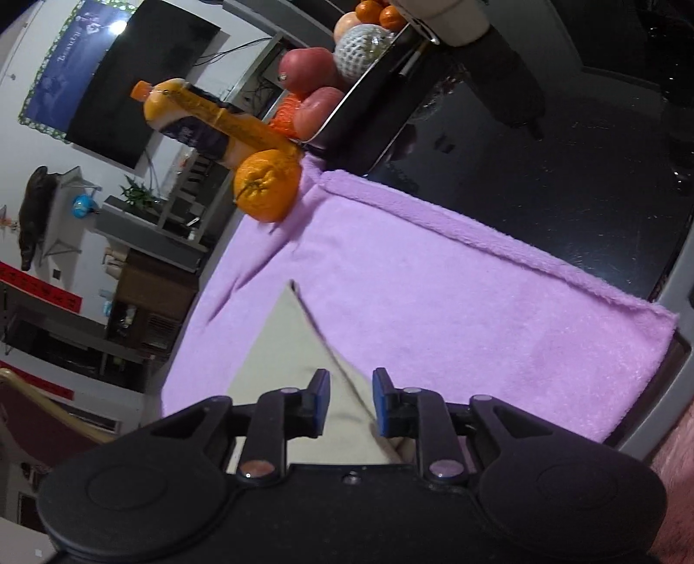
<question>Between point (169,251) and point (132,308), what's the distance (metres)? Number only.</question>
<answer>0.5</answer>
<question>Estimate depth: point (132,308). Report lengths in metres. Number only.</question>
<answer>2.1</answer>
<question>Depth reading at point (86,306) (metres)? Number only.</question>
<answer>2.2</answer>
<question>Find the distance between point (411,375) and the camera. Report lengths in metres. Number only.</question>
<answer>0.2</answer>
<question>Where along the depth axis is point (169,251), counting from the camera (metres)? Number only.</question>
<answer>2.1</answer>
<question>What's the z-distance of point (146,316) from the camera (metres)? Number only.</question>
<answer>2.2</answer>
